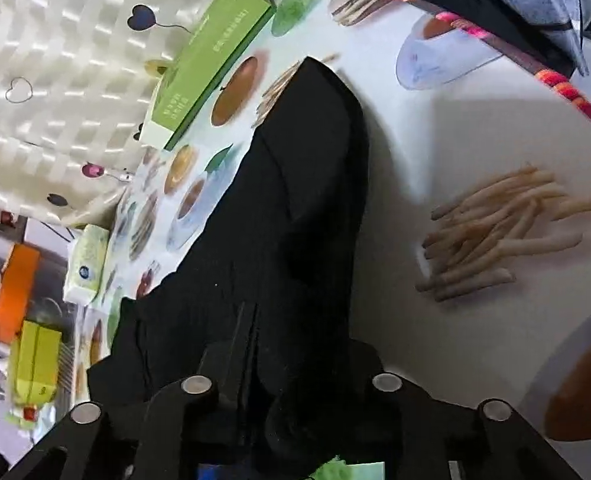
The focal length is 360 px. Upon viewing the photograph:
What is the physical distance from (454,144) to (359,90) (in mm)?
77

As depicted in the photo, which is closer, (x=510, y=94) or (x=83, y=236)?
(x=510, y=94)

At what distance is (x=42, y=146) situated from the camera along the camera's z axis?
1.753 feet

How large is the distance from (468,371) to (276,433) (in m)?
0.062

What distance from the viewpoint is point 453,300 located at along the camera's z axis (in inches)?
4.37

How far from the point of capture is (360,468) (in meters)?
0.115

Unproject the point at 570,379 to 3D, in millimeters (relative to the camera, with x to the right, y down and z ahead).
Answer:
(75, 39, 73)

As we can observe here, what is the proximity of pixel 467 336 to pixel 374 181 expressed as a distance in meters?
0.079

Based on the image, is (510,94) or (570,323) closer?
(570,323)

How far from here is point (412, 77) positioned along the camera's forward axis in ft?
0.505

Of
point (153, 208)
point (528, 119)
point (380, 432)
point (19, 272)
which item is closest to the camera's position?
point (380, 432)

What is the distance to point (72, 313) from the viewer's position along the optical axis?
2.575 feet

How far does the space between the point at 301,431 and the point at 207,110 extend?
0.383 m

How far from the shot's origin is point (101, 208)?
0.642 metres

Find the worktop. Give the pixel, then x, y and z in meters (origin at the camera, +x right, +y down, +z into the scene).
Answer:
(495, 132), at (0.073, -0.038, 0.113)

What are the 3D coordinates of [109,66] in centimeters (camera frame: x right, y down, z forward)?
(-31.5, -29.2, 50.7)

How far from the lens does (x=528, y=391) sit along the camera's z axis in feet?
0.268

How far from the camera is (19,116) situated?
1.513ft
